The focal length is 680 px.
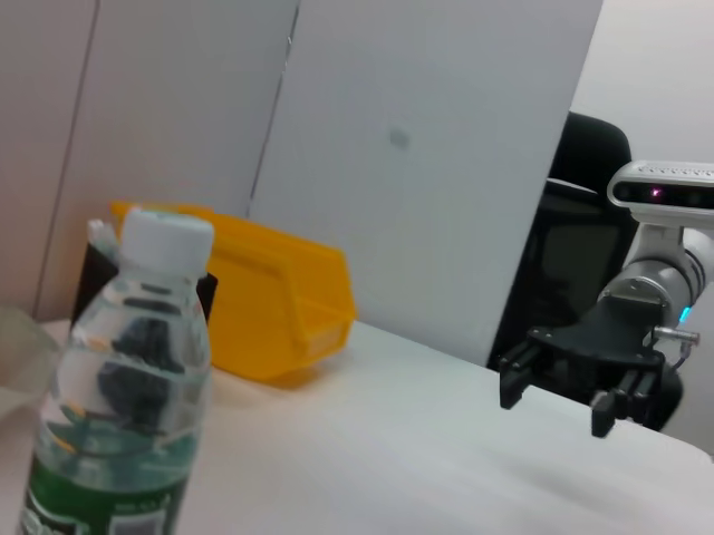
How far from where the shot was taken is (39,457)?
0.243 meters

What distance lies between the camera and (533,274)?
1906 millimetres

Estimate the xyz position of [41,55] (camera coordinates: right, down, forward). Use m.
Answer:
(-0.252, -0.177, 0.562)

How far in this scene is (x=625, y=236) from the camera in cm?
185.0

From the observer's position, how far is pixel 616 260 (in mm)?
1854

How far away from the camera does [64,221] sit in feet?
2.118

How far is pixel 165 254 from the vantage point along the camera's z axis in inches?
9.38

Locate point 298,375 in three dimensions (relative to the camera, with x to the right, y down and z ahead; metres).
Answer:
(-0.049, 0.102, 0.658)

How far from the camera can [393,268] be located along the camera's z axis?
3.128ft

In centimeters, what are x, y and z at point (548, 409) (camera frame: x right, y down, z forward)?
(22.2, 15.6, 76.2)

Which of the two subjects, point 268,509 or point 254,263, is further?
point 254,263

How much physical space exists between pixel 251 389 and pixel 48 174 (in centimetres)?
26.3

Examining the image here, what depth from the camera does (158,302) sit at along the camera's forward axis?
24.4 cm

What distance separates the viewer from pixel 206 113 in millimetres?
820

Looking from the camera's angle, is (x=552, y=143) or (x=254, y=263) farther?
(x=552, y=143)

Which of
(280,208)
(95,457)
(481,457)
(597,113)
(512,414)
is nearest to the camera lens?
(95,457)

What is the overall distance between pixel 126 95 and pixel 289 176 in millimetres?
346

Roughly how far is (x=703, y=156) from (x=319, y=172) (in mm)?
1642

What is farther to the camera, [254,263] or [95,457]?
[254,263]

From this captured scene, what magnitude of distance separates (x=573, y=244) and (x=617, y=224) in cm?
12.3

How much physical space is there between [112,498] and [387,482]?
279 mm

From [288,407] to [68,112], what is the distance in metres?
0.326

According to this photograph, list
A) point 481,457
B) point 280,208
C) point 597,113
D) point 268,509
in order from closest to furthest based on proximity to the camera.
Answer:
1. point 268,509
2. point 481,457
3. point 280,208
4. point 597,113
